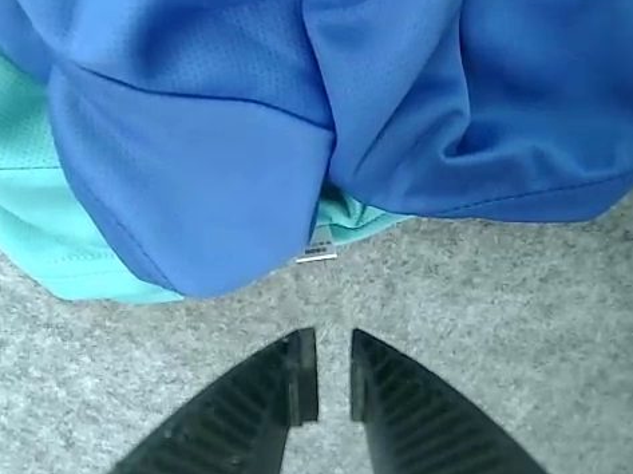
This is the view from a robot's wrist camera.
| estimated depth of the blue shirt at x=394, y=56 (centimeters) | 14 |
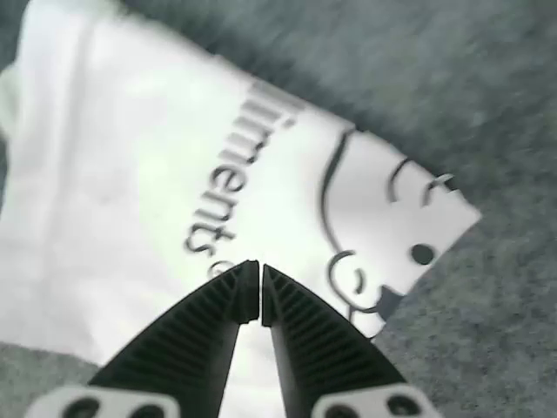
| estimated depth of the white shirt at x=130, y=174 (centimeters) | 16 |
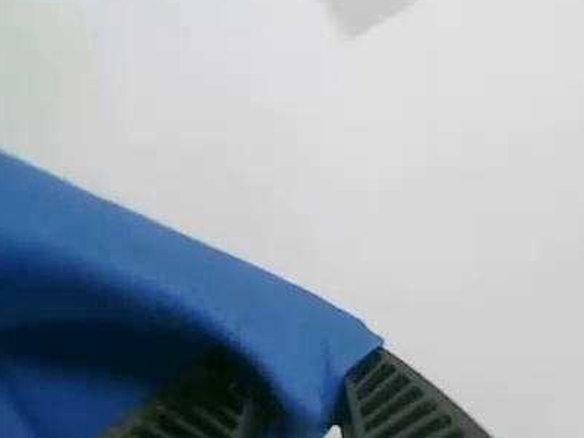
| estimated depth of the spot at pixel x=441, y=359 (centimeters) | 46 |
